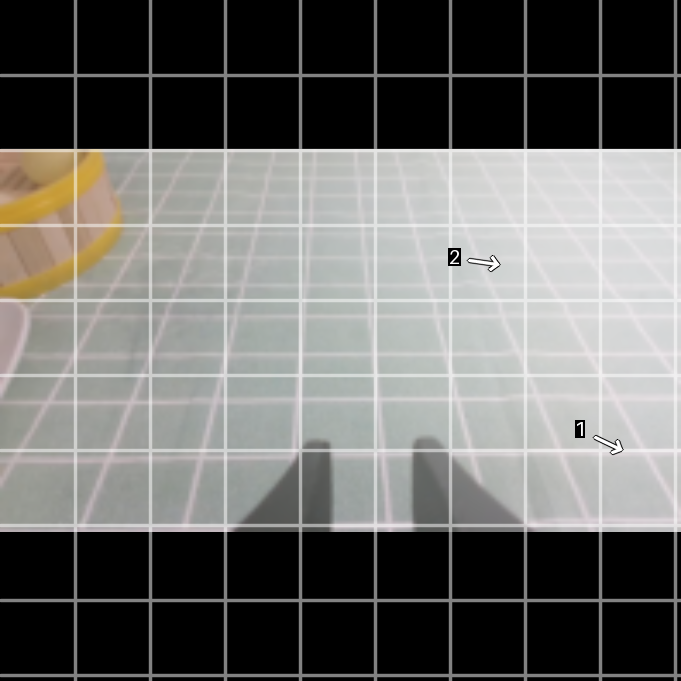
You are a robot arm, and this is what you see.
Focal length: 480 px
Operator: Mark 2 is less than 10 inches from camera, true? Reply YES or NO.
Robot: NO
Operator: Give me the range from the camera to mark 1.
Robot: About 11 inches
